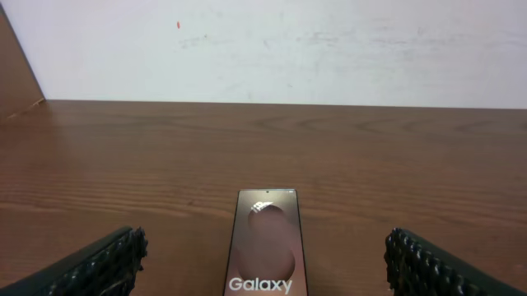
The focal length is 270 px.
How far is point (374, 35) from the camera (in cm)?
53.9
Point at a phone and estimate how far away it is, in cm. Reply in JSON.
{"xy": [266, 264], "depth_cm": 25.9}
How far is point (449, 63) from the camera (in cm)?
56.3
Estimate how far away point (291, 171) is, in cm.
40.1
